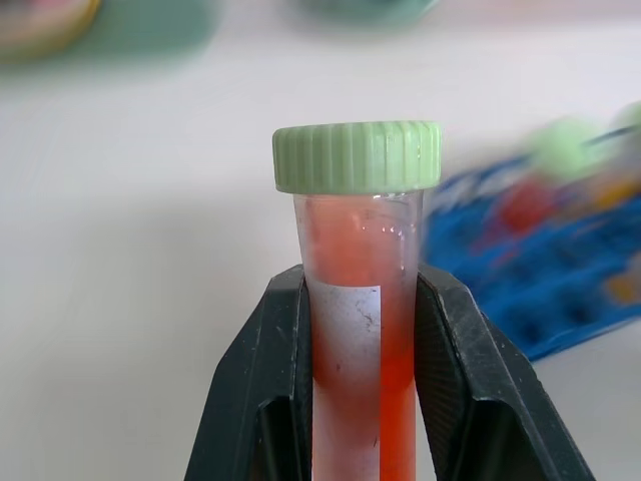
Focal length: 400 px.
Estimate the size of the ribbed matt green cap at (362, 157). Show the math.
Actual size ~ 3.1 cm
Edges: (274, 160), (439, 156)
Size in the image = sqrt((439 - 274)**2 + (160 - 156)**2) = 165 px
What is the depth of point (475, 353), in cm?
6.3
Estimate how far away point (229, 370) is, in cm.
6.4
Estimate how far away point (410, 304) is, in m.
0.080
